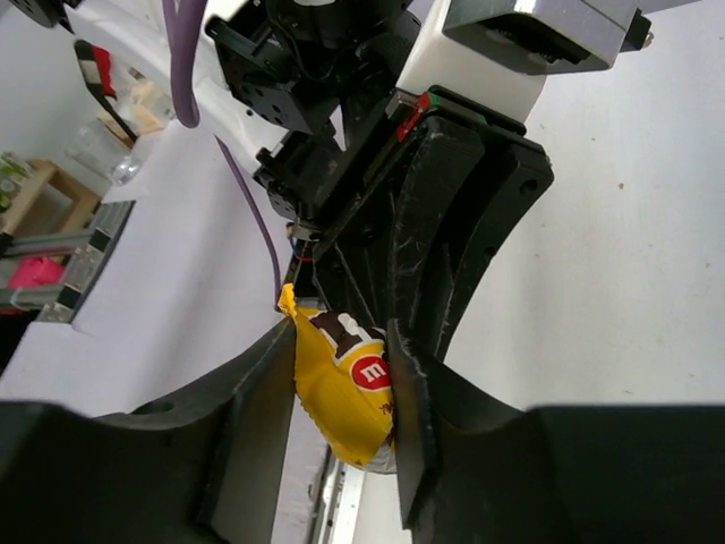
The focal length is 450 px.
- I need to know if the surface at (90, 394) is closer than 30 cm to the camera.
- No
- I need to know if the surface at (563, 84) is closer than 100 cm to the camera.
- Yes
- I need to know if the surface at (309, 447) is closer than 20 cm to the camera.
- No
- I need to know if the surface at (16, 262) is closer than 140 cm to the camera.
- Yes
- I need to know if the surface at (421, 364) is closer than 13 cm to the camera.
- Yes
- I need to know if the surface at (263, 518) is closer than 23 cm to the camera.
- Yes
